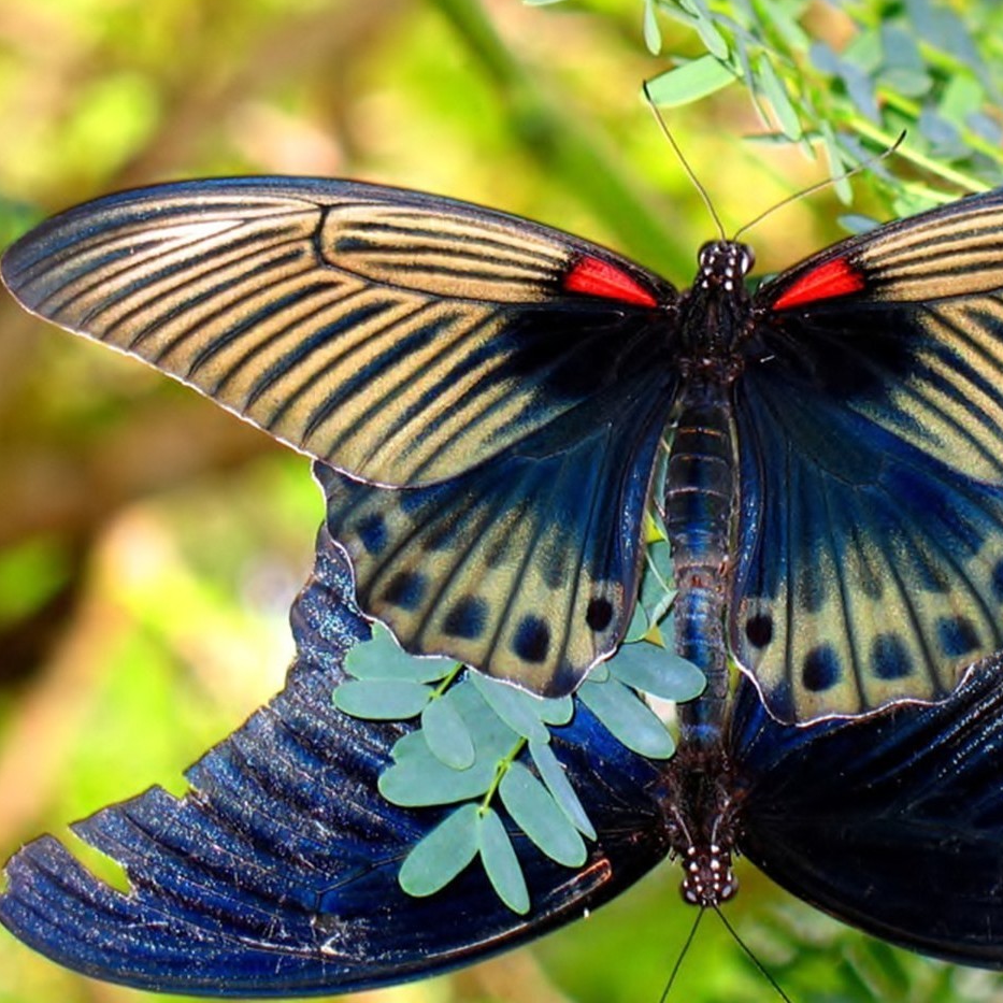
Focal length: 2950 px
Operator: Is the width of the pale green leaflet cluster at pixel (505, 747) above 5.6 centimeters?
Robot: No
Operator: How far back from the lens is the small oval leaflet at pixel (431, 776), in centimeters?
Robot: About 26.4 centimeters
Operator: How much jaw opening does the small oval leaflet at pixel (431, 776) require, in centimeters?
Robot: About 0.7 centimeters
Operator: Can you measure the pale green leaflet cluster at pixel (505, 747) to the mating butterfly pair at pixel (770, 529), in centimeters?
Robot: About 4.3 centimeters
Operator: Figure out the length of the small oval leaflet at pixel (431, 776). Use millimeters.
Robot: About 10 millimeters
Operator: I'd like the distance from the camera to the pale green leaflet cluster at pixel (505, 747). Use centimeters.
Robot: About 26.8 centimeters
